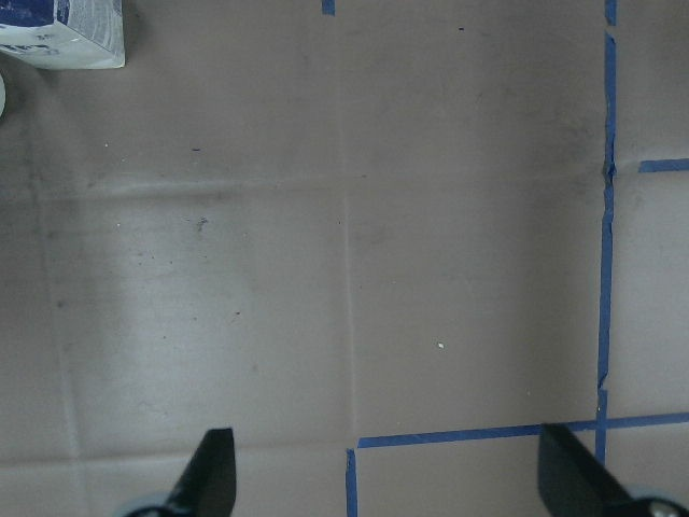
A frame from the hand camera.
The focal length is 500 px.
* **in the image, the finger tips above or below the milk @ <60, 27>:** below
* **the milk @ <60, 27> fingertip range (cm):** 30.8
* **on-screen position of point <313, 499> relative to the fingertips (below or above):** below
